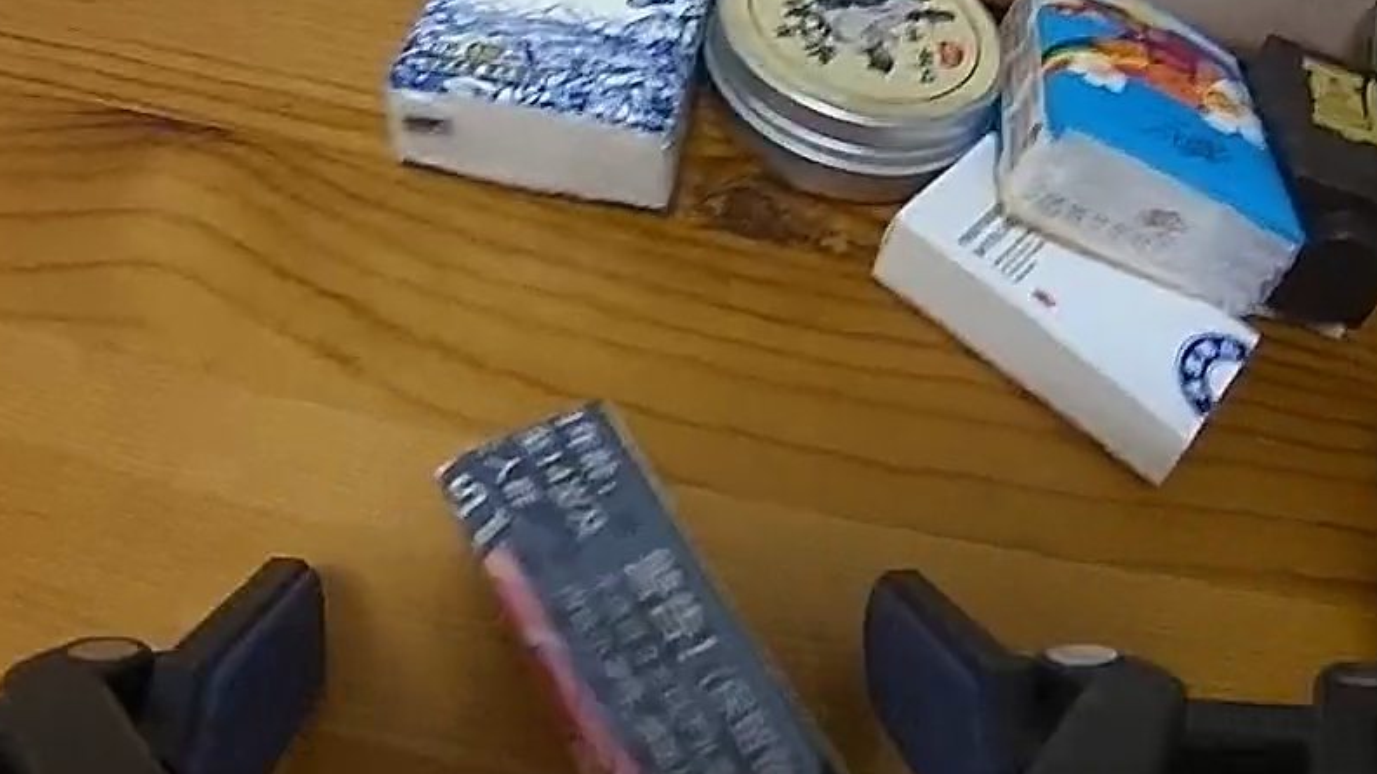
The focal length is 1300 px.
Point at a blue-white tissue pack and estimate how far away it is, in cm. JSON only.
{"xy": [553, 35], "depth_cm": 20.8}
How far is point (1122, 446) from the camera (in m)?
0.190
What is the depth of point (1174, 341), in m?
0.190
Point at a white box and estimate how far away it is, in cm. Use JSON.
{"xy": [1059, 315], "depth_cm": 19.0}
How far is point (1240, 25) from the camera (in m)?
0.243
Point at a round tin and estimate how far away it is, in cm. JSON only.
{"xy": [852, 60], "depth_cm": 21.4}
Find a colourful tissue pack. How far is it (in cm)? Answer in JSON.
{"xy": [1144, 138], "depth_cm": 18.7}
